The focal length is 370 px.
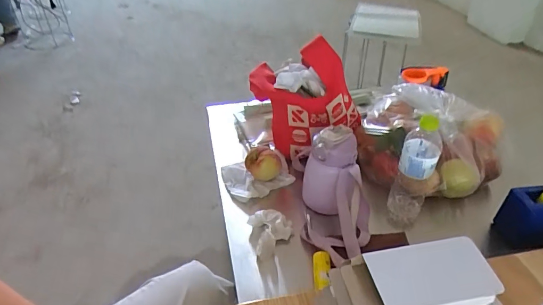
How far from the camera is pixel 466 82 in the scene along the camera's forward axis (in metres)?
1.72

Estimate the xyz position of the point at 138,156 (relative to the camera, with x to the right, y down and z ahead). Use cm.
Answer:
(-62.7, 1.9, 174.0)

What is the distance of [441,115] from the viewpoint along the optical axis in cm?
77.8

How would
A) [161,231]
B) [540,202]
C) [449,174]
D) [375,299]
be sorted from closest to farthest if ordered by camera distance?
[375,299], [540,202], [449,174], [161,231]

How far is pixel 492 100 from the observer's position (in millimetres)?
1661

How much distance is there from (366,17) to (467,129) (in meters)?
1.09

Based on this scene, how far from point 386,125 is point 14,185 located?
5.809 feet

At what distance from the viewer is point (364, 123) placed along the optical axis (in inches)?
34.35

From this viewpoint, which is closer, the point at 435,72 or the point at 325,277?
the point at 325,277

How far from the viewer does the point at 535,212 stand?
653 mm

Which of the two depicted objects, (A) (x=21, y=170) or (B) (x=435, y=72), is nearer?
(B) (x=435, y=72)

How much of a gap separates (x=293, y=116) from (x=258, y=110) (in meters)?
0.26

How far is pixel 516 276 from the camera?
1.755ft

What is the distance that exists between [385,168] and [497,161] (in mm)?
217

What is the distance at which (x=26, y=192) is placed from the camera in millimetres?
1674

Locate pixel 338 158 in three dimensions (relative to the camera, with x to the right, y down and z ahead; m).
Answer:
(0.124, 0.011, 0.682)

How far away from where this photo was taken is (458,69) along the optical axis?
5.823ft

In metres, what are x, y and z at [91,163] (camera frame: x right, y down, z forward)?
(-0.841, 0.053, 1.726)

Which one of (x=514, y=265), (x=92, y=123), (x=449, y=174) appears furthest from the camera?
(x=92, y=123)

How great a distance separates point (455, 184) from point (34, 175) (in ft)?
6.04

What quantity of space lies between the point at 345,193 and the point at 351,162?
0.07 meters

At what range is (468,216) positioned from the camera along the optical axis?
32.20 inches

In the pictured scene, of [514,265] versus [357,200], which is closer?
[514,265]
